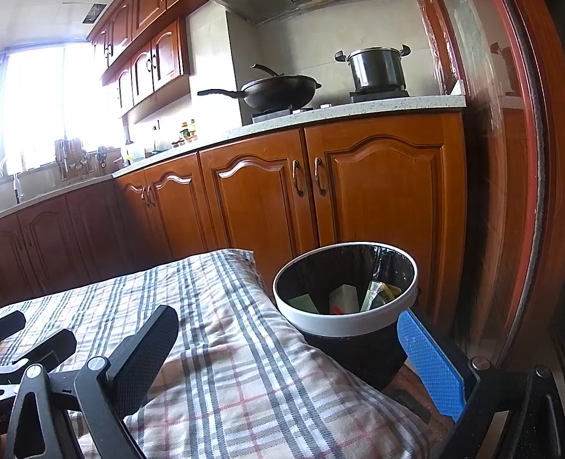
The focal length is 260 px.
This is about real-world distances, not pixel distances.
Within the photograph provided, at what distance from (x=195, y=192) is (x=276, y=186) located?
404mm

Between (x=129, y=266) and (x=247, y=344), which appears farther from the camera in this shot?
(x=129, y=266)

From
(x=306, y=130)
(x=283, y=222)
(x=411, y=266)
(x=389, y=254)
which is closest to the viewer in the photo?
(x=411, y=266)

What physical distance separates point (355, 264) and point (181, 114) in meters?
1.767

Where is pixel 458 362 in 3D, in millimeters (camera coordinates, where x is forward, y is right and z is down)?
(62, 56, 42)

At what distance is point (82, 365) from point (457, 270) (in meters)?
0.860

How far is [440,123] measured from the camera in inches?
20.96

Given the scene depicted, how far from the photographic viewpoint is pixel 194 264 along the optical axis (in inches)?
20.20

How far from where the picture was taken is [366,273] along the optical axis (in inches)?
16.87

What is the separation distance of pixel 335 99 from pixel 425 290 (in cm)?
96.5

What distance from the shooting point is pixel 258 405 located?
190mm

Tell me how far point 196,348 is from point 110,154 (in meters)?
2.032

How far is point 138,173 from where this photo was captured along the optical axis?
1243mm

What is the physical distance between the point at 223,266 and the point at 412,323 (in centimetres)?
41.0

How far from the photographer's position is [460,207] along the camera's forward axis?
1.884 ft

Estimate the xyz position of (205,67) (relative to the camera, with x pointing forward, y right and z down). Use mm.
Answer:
(1178, -416, -871)

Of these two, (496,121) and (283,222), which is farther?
(283,222)

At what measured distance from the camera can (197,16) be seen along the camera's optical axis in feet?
3.571

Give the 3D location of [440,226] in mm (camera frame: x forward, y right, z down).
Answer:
(620, 425, -9)

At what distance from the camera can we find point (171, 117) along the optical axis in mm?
1761

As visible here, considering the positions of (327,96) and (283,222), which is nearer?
(283,222)

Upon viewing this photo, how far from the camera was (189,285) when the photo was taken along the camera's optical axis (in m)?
0.447

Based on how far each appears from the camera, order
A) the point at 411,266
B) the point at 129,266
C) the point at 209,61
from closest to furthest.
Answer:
the point at 411,266 → the point at 209,61 → the point at 129,266
